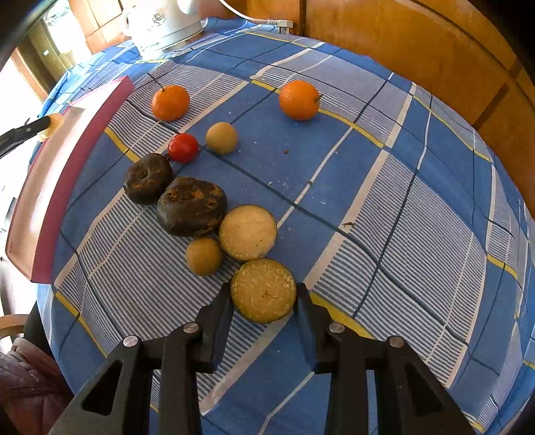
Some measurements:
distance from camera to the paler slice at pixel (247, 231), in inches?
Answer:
Approx. 4.6 in.
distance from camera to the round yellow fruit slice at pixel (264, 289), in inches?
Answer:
Approx. 4.0 in.
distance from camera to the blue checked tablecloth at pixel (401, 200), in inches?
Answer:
Approx. 5.7 in.
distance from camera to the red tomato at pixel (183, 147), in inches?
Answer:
Approx. 5.7 in.
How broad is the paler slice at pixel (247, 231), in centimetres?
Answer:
Approx. 3.3 cm.
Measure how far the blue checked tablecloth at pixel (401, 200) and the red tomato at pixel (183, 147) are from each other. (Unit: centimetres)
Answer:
Approx. 18.6 cm.
